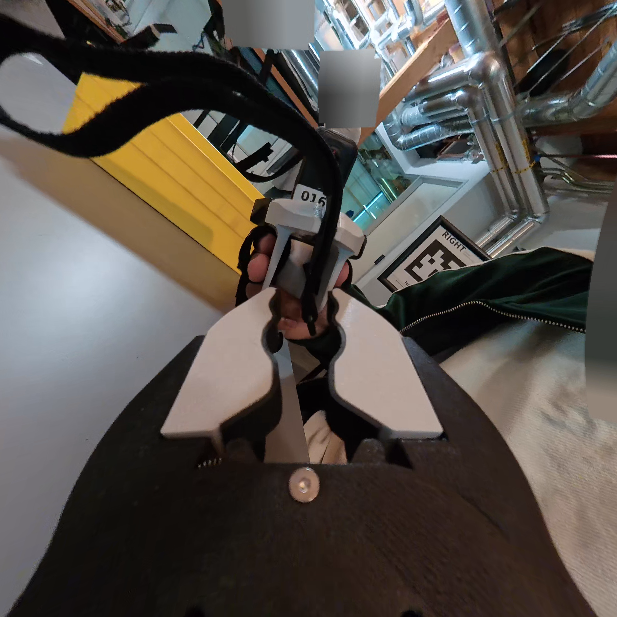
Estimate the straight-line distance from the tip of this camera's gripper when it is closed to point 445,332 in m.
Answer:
0.24

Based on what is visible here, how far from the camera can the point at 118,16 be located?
285.2 centimetres

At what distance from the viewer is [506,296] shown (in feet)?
1.03

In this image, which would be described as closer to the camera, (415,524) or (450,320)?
(415,524)

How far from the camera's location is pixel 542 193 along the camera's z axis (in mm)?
2430

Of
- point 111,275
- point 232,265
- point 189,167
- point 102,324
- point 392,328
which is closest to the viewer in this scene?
point 392,328

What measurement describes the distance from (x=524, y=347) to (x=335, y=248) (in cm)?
24.7

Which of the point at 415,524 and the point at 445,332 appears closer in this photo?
the point at 415,524

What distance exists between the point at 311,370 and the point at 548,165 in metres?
3.63

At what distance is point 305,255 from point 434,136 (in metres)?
3.91

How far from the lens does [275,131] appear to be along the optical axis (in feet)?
0.24

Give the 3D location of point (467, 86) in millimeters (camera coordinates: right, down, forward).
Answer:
(1322, -1845, 2149)

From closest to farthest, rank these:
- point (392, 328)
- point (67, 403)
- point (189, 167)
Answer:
point (392, 328) → point (67, 403) → point (189, 167)

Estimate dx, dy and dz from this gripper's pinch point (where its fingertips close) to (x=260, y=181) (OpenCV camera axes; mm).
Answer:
(-307, -812, 1530)

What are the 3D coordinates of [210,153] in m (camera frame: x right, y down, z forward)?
(-0.186, -0.292, 0.489)

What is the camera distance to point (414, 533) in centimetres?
4.4

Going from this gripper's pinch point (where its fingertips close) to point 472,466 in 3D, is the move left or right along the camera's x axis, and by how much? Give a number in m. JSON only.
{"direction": "right", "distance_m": 0.037}

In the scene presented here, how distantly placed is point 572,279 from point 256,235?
329 mm

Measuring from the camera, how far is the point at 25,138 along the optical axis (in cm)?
24.8

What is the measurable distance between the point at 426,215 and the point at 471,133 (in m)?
0.90

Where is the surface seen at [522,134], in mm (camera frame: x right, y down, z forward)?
(1750, -1424, 2122)

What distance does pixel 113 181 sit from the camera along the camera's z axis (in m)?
0.32

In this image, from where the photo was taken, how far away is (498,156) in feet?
7.88

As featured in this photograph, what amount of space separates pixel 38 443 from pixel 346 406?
0.13 m

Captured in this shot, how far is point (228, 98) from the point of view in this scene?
6.4 cm

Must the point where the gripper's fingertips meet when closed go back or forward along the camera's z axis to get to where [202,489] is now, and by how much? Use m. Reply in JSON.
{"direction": "back", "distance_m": 0.095}

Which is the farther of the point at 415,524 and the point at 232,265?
the point at 232,265
